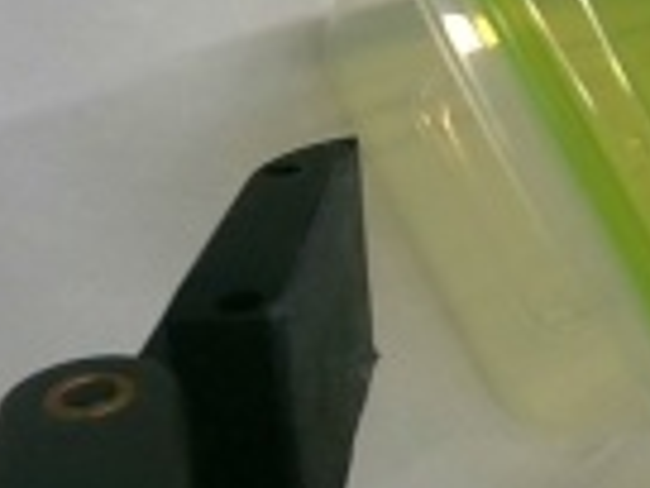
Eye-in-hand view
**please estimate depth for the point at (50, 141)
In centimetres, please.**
14.9

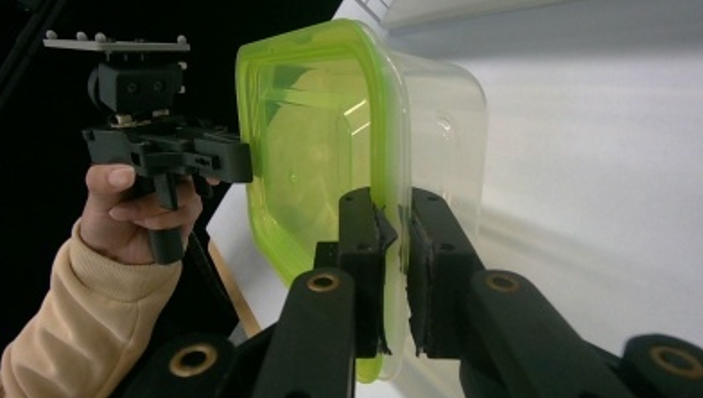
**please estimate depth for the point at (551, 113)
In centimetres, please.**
20.6

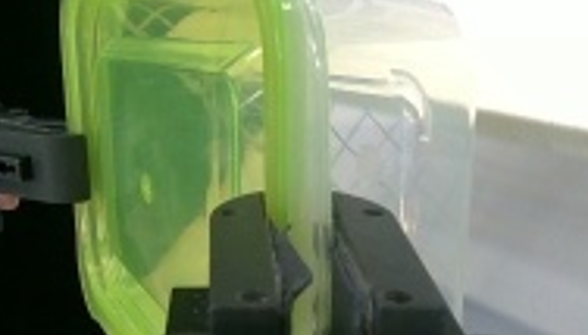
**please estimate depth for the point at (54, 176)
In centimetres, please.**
24.9

